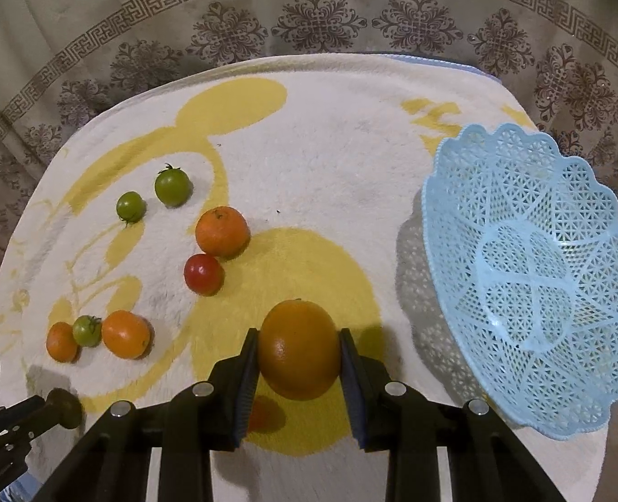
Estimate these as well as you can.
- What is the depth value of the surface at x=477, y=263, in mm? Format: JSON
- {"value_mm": 172}
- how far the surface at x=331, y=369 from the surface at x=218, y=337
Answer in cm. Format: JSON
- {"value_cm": 10.6}
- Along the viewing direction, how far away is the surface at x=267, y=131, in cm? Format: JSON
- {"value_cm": 26.7}
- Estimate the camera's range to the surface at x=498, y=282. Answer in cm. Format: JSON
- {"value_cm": 16.3}
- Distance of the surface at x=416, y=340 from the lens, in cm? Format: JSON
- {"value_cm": 15.9}
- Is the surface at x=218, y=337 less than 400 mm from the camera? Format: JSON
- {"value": true}
